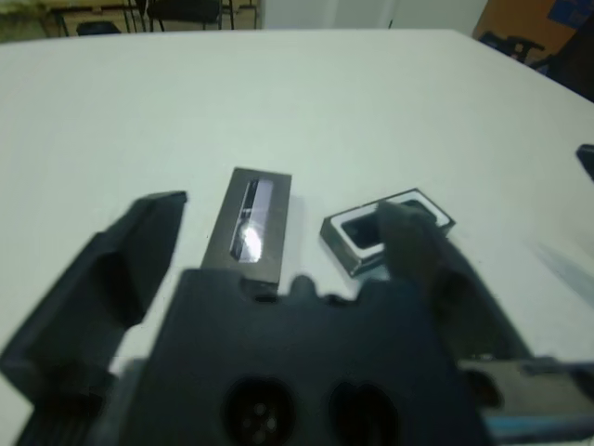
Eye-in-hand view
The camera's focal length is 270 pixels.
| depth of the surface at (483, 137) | 40.3 centimetres |
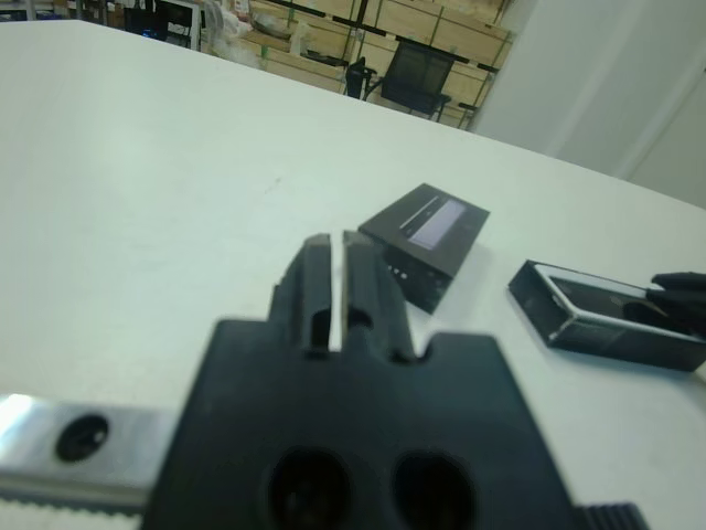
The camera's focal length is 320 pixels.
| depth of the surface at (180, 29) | 247.2 centimetres |
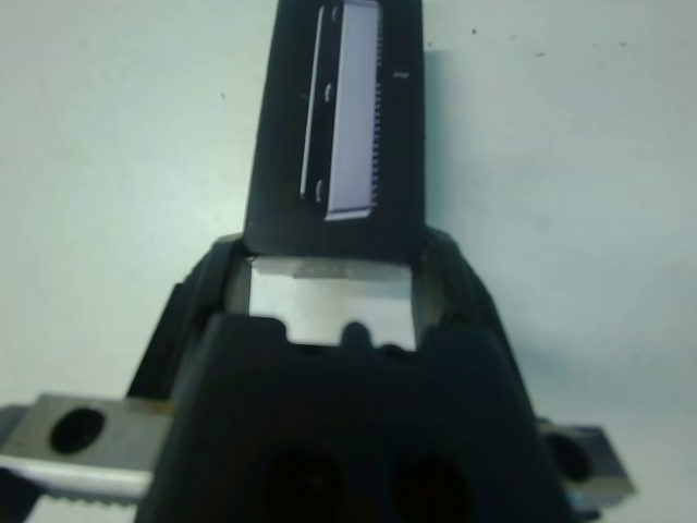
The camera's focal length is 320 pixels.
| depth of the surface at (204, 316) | 7.3 centimetres |
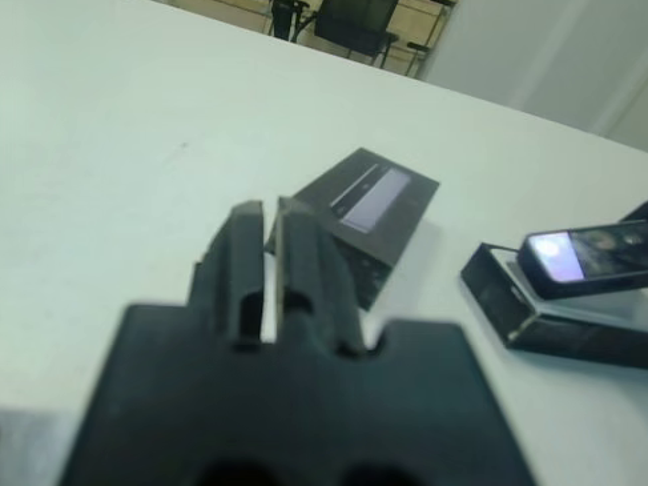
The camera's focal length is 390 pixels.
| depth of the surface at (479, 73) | 233.5 centimetres |
